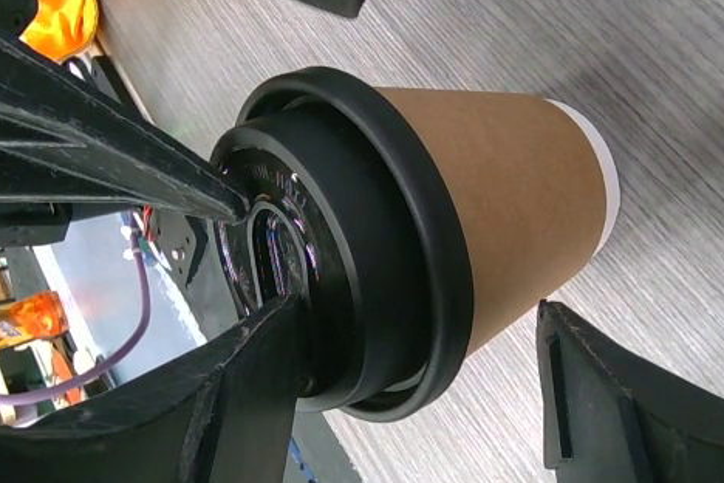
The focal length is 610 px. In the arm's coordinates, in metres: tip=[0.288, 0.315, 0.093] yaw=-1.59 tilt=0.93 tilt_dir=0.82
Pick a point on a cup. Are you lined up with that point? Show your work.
Cup: pixel (502, 202)
Spot straight below the gripper: (421, 312)
Gap right in the picture ≈ 0.013 m
Gap up in the picture ≈ 0.028 m
Picture right, in the arm's axes = (cos(yaw), sin(yaw)) = (cos(-1.59), sin(-1.59)) = (-0.019, -1.000)
Picture up, in the arm's axes = (-sin(yaw), cos(yaw)) = (1.000, -0.019)
Move = gap right × picture right + gap up × picture up = 0.013 × (-0.019, -1.000) + 0.028 × (1.000, -0.019) = (0.028, -0.014) m
Goal = tip + move = (0.288, 0.315) + (0.028, -0.014) = (0.316, 0.301) m
Distance to move = √(0.028² + (-0.014)²) = 0.031 m
Lined up (within 0.02 m)? 0.031 ≥ 0.02, so no
